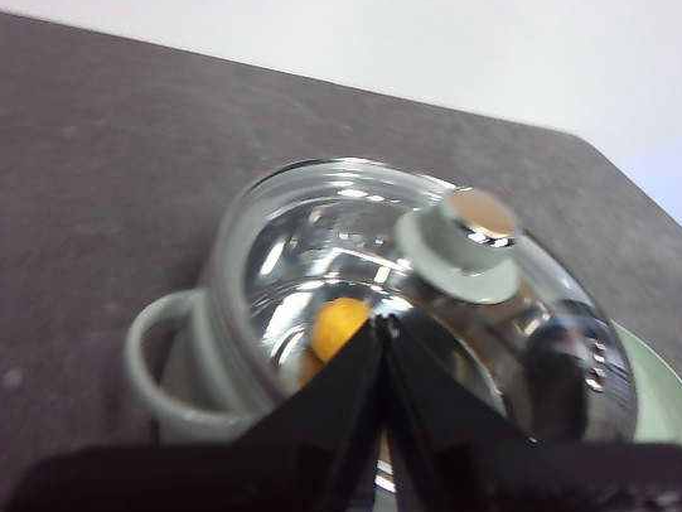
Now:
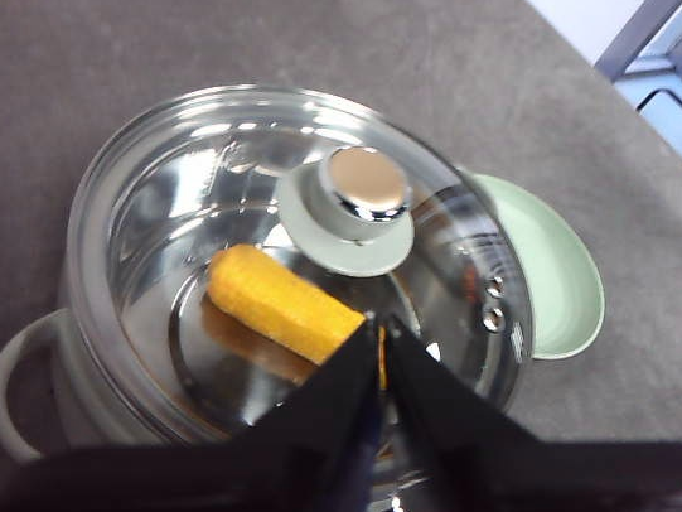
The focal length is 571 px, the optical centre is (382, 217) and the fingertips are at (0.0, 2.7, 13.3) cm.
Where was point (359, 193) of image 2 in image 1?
[476, 221]
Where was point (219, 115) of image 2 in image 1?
[351, 183]
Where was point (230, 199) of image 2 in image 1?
[344, 272]
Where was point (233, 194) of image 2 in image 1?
[348, 269]
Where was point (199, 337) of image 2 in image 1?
[292, 383]
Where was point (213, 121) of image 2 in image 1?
[345, 187]
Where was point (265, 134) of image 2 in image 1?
[385, 209]
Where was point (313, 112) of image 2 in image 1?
[429, 197]
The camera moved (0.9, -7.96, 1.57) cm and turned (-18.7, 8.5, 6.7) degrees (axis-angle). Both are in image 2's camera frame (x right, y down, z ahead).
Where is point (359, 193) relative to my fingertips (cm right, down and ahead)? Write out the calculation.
In image 1: (476, 221)
Lens distortion: small
Corrected for the turn = (476, 221) rotated by (18.7, -8.5, -6.7) degrees = (381, 23)
Parallax in y = 23 - 193 = -170 px
Pixels from centre = 23 - 217 = -194 px
Depth = (focal length × move down - pixels from centre × move ahead) / parallax = (571 × (-7.96) - (-194) × 1.57) / (-170) = (-4545.16 - (-304.58)) / (-170) = -4240.58 / (-170) = 24.9 cm
Right of the camera = (x - centre x) × depth / focal length = (359 - 382) × 24.9 / 571 = -1.0 cm
Down from the camera = (y - centre y) × depth / focal length = (193 - 217) × 24.9 / 571 = -1.0 cm
From the fingertips = (right, down, depth) - fingertips = (-1.0, -1.0, 24.9) - (0.0, 2.7, 13.3) = (-1.0, -3.7, 11.6) cm
Would the fingertips close on that exact spot? no
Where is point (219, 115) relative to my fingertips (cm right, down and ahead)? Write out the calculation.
In image 1: (351, 183)
Lens distortion: small
Corrected for the turn = (351, 183) rotated by (18.7, -8.5, -6.7) degrees = (242, -8)
Parallax in y = -8 - 115 = -123 px
Pixels from centre = -8 - 217 = -225 px
Depth = (focal length × move down - pixels from centre × move ahead) / parallax = (571 × (-7.96) - (-225) × 1.57) / (-123) = (-4545.16 - (-353.25)) / (-123) = -4191.91 / (-123) = 34.1 cm
Right of the camera = (x - centre x) × depth / focal length = (219 - 382) × 34.1 / 571 = -9.7 cm
Down from the camera = (y - centre y) × depth / focal length = (115 - 217) × 34.1 / 571 = -6.1 cm
From the fingertips = (right, down, depth) - fingertips = (-9.7, -6.1, 34.1) - (0.0, 2.7, 13.3) = (-9.7, -8.8, 20.8) cm
Would the fingertips close on that exact spot? no
